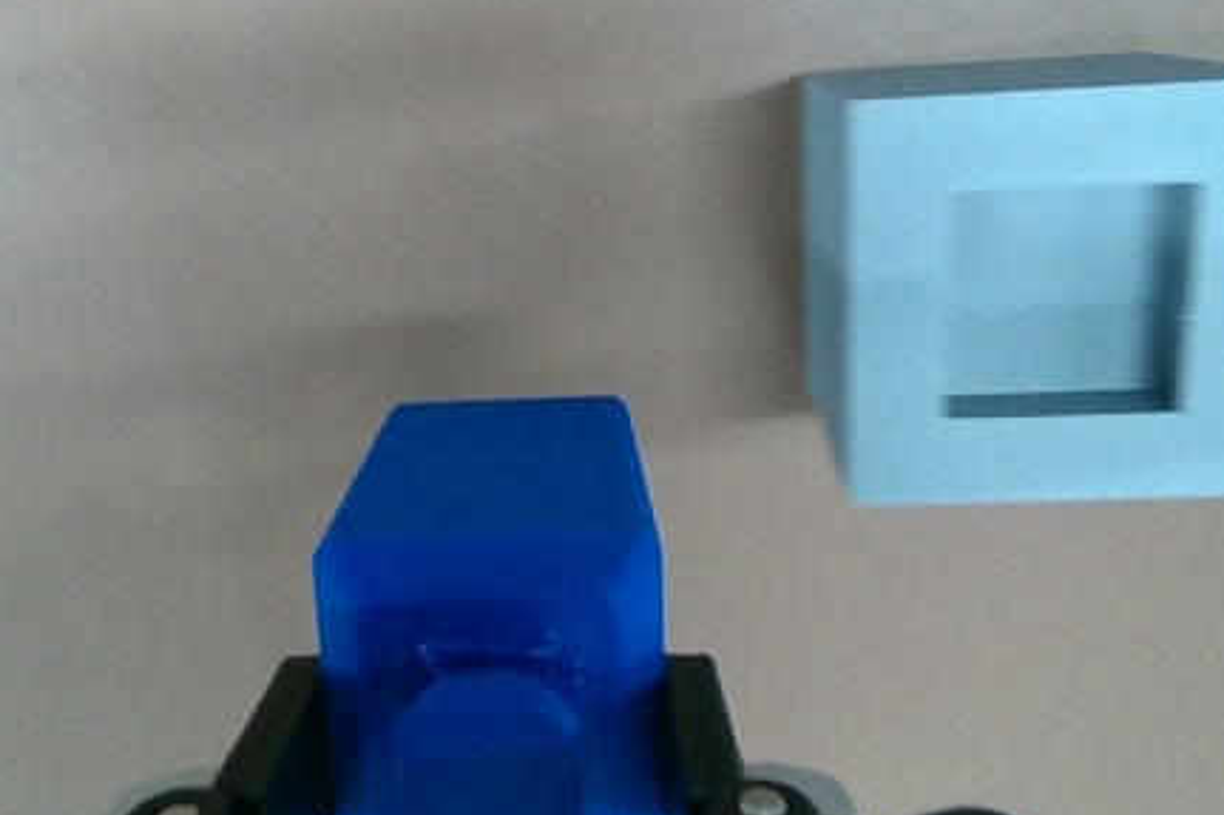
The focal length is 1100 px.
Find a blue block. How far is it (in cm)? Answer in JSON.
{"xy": [489, 558], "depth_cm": 13.9}
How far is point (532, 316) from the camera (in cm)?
32.2
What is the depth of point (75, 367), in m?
0.338
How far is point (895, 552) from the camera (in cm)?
33.4
